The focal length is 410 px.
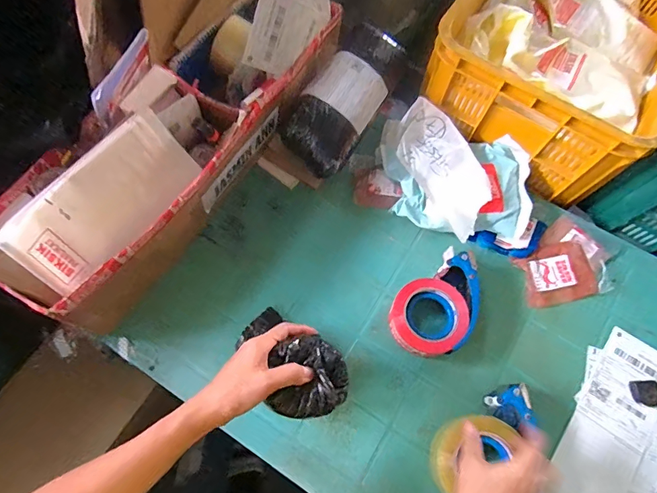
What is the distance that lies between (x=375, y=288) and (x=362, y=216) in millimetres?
132

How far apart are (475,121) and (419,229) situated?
0.20 metres

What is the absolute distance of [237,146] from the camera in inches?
23.41

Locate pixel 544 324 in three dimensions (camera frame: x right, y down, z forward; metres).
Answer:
(0.342, 0.124, 0.641)

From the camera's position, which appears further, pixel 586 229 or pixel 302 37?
pixel 586 229

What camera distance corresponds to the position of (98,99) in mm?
479

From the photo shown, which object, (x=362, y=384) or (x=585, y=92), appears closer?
(x=362, y=384)

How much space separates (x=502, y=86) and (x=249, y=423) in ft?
1.97

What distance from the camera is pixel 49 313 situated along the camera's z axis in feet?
1.52

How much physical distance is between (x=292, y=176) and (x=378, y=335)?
0.31m

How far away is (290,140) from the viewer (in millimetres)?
633

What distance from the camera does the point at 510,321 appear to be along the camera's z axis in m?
0.64

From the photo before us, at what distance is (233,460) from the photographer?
109.6 cm

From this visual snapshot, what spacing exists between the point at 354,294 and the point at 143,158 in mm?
367

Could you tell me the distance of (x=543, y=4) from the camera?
0.74 metres

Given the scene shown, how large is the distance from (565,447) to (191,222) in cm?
63.5

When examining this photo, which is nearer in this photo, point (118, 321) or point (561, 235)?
point (118, 321)

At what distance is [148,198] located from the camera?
53.7 centimetres

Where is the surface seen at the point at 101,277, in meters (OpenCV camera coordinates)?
(-0.275, 0.037, 0.493)

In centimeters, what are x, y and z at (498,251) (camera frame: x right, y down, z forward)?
(28.6, 0.9, 67.9)

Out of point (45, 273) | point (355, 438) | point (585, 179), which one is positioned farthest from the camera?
point (585, 179)

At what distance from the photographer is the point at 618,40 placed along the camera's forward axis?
0.74 m

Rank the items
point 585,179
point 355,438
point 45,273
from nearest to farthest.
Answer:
point 45,273 → point 355,438 → point 585,179
